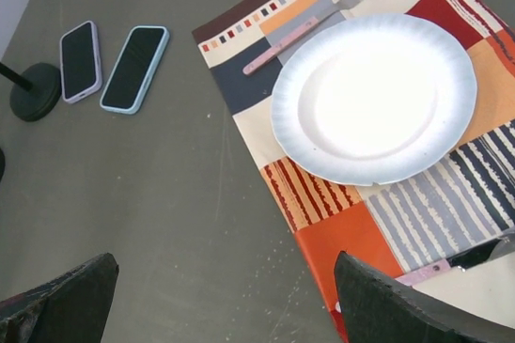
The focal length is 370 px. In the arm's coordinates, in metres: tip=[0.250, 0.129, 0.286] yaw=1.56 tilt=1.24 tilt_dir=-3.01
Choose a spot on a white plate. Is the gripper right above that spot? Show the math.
White plate: pixel (373, 100)
Going straight down, the gripper lands at: (319, 311)
Gap right in the image ≈ 0.080 m
Gap up in the image ≈ 0.226 m
Image right, in the arm's axes = (cos(yaw), sin(yaw)) = (cos(1.56), sin(1.56)) = (0.011, 1.000)
Image up, in the arm's axes = (-sin(yaw), cos(yaw)) = (-1.000, 0.011)
Move = gap right · image right + gap up · image up = 0.080 · (0.011, 1.000) + 0.226 · (-1.000, 0.011) = (-0.225, 0.082) m
Target = tip + move = (0.250, 0.129) + (-0.225, 0.082) = (0.025, 0.211) m
Distance to move = √((-0.225)² + 0.082²) = 0.239 m
Lined up (within 0.02 m)? 0.239 ≥ 0.02, so no
